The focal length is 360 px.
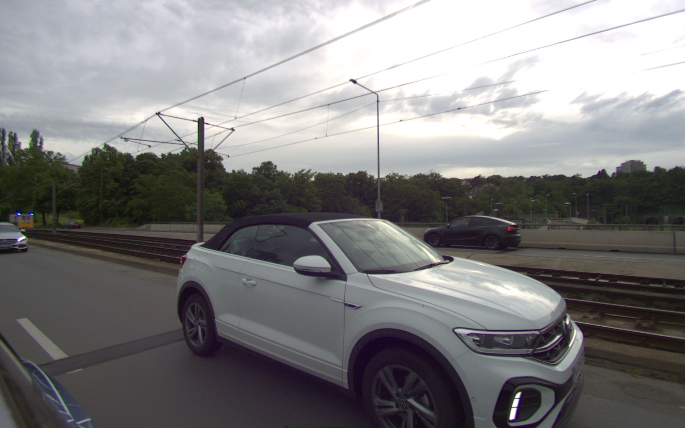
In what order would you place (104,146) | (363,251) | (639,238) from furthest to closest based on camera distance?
(104,146) > (639,238) > (363,251)

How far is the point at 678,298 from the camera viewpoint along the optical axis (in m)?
5.85

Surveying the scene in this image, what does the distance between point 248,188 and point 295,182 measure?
9.11 m

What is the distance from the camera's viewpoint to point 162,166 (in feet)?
233

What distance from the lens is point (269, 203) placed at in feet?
219

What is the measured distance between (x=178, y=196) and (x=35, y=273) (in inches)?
1976

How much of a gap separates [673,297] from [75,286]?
463 inches

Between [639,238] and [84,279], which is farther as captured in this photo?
[639,238]

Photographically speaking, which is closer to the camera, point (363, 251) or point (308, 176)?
point (363, 251)

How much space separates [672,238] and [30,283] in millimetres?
22253

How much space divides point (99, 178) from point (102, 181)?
1.39 metres

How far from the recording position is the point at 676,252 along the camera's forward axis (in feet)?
47.6

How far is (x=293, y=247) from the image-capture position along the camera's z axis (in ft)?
14.2

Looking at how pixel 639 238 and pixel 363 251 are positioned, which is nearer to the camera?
pixel 363 251

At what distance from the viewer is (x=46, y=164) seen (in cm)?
7766

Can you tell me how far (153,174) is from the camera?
68.9 m

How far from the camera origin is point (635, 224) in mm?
15503

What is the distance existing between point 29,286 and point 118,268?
9.37ft

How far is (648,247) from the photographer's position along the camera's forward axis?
1513 centimetres

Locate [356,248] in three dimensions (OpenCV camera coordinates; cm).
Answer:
(24, 43, 447)

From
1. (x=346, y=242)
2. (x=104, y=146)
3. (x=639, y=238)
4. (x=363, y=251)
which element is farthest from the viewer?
(x=104, y=146)

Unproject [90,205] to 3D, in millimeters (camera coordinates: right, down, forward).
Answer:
(-45346, -1253, 65398)

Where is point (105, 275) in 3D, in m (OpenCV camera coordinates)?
(-6.26, 1.66, 9.64)
